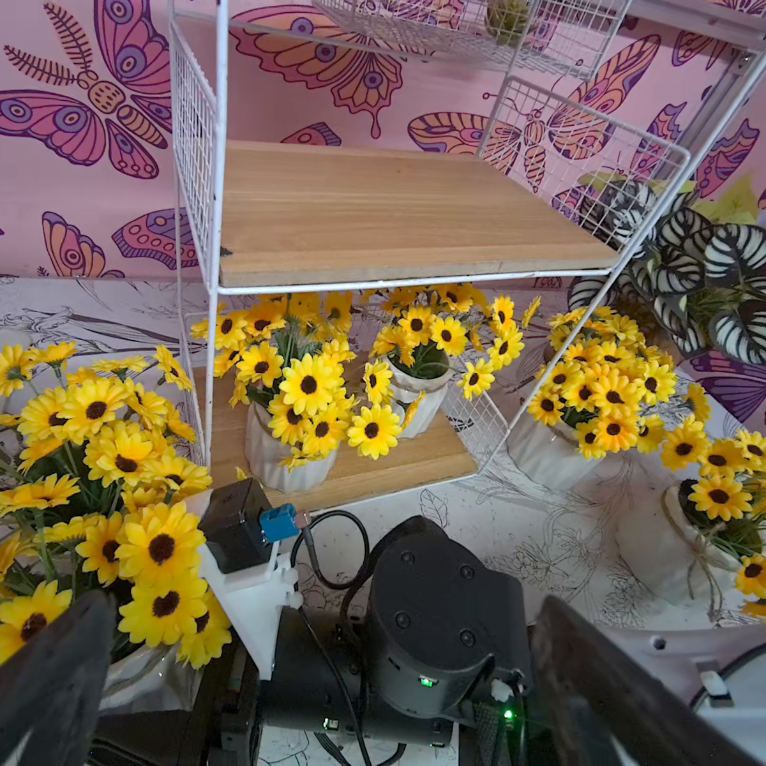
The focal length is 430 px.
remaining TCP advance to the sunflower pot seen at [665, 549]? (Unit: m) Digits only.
0.223

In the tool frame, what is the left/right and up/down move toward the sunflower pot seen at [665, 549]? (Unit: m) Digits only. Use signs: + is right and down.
[0.316, 0.227]

